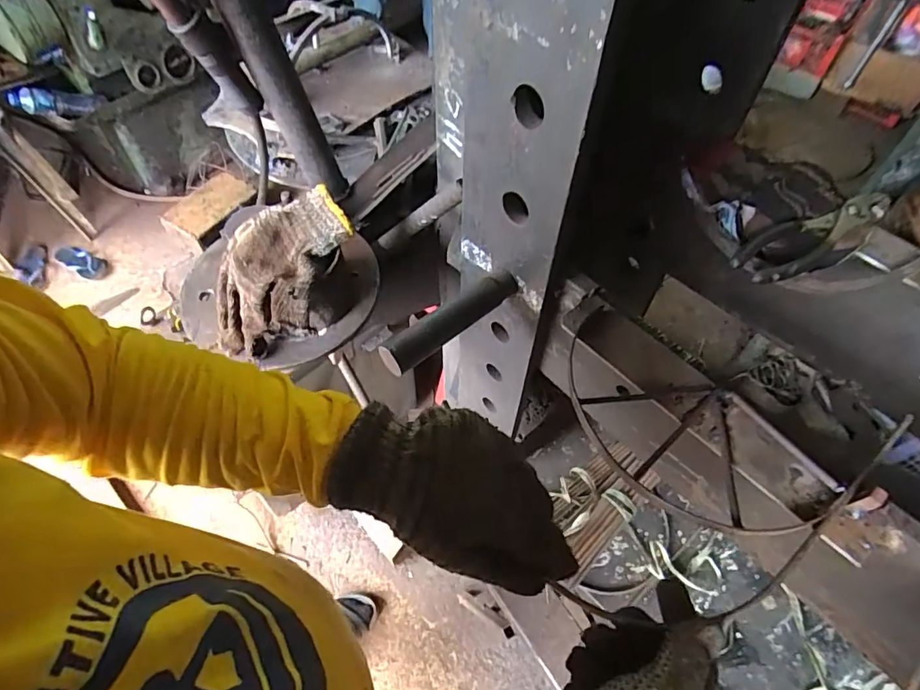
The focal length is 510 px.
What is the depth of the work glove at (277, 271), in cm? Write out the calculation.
Edge pixels: (321, 184), (252, 359)
Physical size across the line of sight ≈ 21.3 cm
Apparent size = √((321 − 252)² + (359 − 184)²) = 188 px
Distance from the camera = focal length × physical size / apparent size = 510 × 21.3 / 188 = 57.8 cm
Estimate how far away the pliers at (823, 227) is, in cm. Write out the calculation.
Edge pixels: (731, 263), (891, 203)
Physical size across the line of sight ≈ 16.6 cm
Apparent size = √((891 − 731)² + (263 − 203)²) = 171 px
Distance from the camera = focal length × physical size / apparent size = 510 × 16.6 / 171 = 49.5 cm
